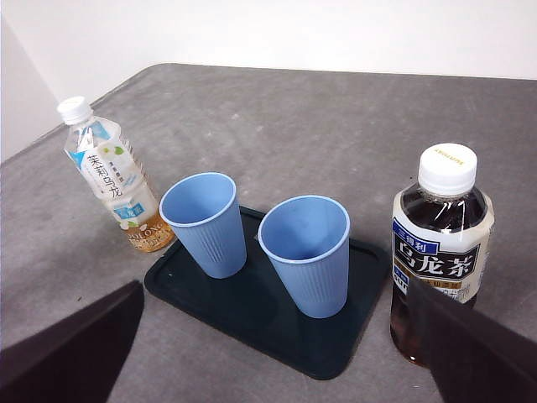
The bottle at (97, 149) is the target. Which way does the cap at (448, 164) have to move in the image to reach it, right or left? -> left
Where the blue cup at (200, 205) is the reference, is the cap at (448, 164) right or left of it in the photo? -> right
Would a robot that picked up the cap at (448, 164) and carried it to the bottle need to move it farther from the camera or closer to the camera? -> farther
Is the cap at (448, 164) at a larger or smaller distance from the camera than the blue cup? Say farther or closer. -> closer
